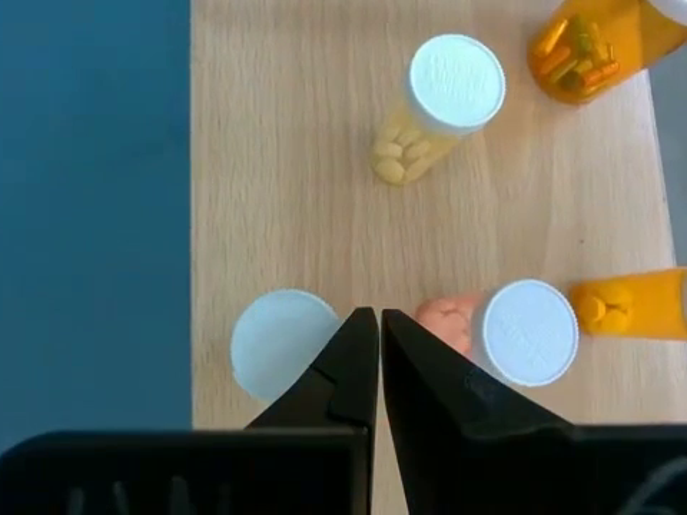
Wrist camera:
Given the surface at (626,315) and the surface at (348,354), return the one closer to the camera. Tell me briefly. That's the surface at (348,354).
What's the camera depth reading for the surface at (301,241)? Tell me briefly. Roughly 17.3 cm.
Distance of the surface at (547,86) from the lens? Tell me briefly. Looks like 19.5 cm.
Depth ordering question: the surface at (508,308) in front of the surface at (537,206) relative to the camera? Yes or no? yes
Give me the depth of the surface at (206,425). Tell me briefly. Close to 16.0 cm.
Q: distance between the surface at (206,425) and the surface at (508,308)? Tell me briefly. That's roughly 10.8 cm.
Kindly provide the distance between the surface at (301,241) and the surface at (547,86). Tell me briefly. My estimate is 12.3 cm.
